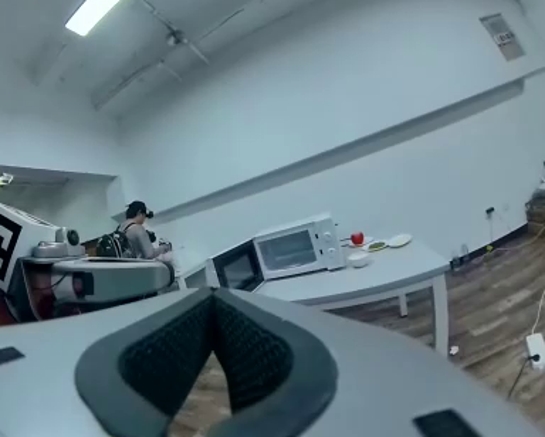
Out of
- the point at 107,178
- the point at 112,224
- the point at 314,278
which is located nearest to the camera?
the point at 314,278

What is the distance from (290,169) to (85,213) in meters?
3.626

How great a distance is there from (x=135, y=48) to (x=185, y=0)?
2.782 feet

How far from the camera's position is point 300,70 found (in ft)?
6.293

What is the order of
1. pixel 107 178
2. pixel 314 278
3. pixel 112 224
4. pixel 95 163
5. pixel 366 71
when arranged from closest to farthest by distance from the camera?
pixel 314 278
pixel 366 71
pixel 95 163
pixel 107 178
pixel 112 224

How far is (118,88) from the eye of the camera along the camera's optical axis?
1907 millimetres

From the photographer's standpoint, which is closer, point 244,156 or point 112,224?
point 244,156

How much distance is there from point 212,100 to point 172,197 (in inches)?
50.52

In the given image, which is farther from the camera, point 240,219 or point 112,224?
point 112,224

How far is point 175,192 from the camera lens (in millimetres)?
2389

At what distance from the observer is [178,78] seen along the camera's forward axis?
7.110 feet

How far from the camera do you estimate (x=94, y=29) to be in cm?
112.9

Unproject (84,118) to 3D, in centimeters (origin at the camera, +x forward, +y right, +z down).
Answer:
(187.2, -237.1, -125.4)

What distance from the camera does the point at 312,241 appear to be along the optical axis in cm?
109.8

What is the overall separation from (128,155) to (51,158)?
44.26 inches

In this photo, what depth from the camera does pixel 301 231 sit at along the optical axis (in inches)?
43.87

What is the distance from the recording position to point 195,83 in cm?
216.4

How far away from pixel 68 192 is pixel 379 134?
5214 mm

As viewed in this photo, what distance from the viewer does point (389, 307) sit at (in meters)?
1.815

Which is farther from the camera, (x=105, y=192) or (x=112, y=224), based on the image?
(x=112, y=224)

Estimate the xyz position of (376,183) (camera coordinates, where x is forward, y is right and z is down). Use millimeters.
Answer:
(2048, 1017, -311)

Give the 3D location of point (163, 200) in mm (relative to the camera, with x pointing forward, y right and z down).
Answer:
(2440, -1347, -201)

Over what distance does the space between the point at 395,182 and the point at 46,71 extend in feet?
12.397
